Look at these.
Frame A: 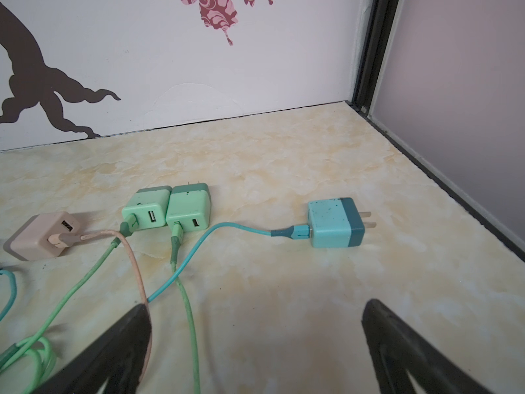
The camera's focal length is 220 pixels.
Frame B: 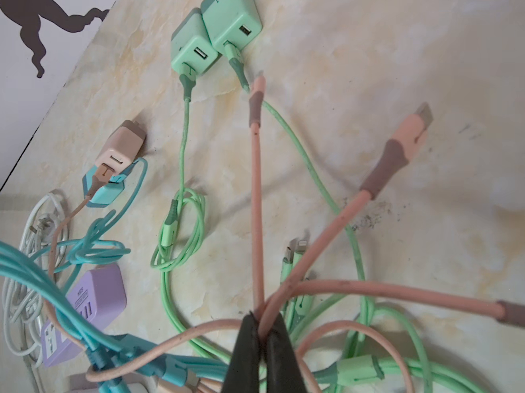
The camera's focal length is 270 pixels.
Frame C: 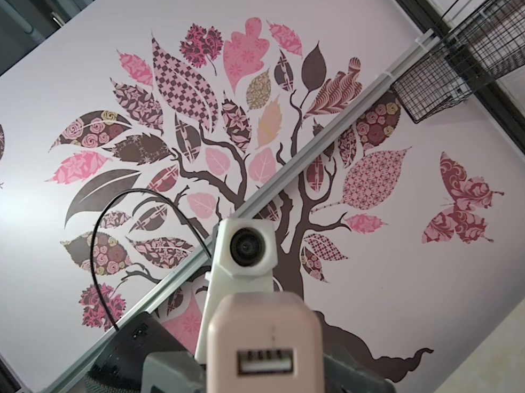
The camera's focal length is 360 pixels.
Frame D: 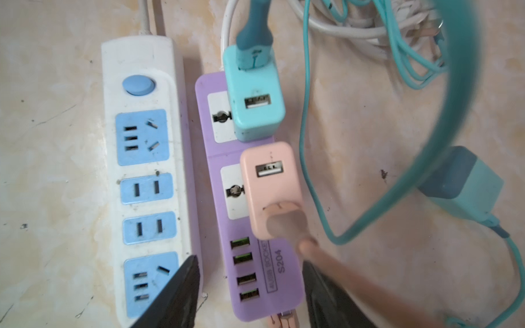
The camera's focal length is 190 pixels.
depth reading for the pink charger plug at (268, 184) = 89 mm
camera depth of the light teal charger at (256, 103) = 92 mm
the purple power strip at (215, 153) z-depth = 131 mm
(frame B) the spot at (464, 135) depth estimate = 134 mm
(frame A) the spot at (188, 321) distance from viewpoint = 172 mm
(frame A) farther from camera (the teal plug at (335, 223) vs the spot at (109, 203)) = the spot at (109, 203)
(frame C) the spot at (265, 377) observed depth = 76 mm
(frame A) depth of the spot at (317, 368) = 155 mm
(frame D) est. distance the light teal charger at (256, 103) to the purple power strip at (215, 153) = 53 mm
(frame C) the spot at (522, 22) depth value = 570 mm
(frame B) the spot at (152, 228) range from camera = 286 mm
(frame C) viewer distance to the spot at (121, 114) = 705 mm
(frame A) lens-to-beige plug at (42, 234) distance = 205 mm
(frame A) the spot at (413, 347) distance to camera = 71 mm
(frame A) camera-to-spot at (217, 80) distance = 422 mm
